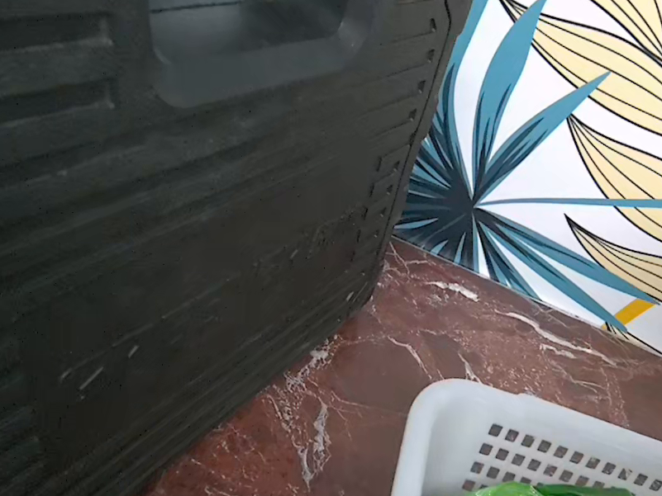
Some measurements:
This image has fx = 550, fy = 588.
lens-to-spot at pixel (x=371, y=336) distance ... 0.474 metres
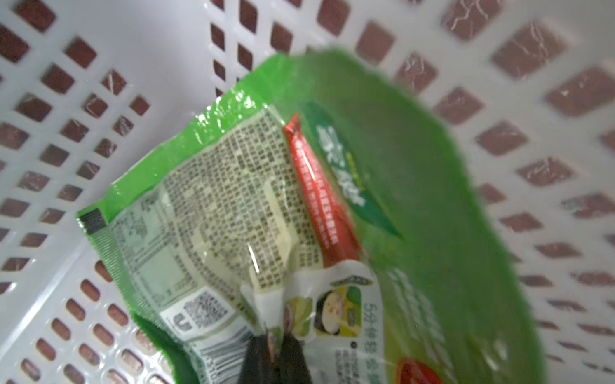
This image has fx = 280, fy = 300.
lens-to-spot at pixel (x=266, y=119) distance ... 0.080 metres
